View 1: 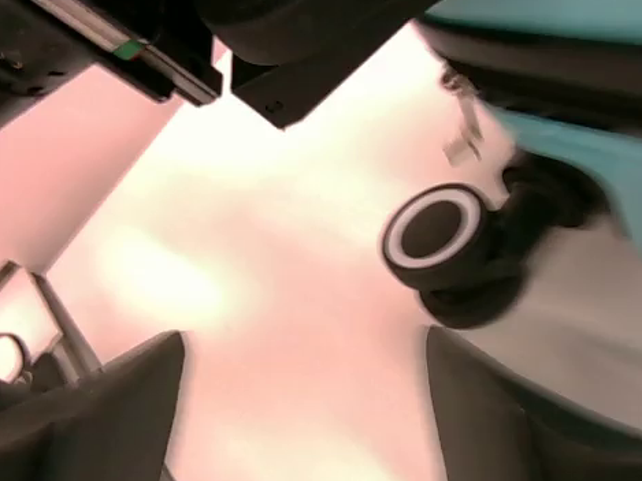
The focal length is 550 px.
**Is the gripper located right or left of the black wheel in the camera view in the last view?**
left

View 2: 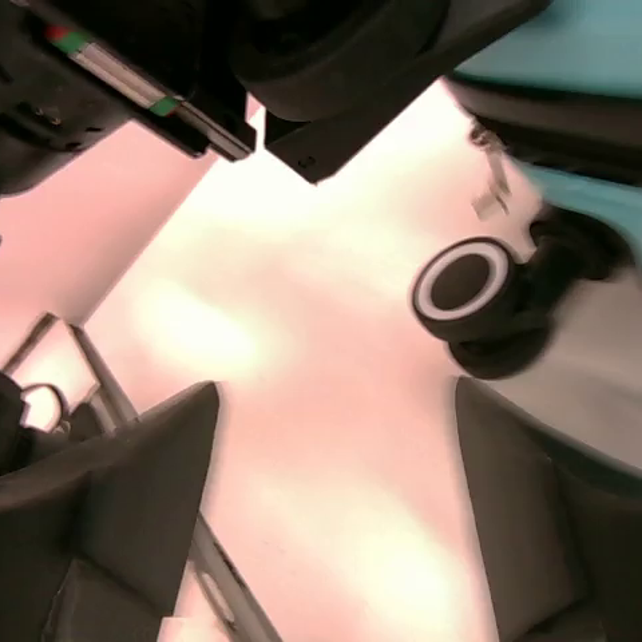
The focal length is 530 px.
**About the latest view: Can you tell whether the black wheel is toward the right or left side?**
right

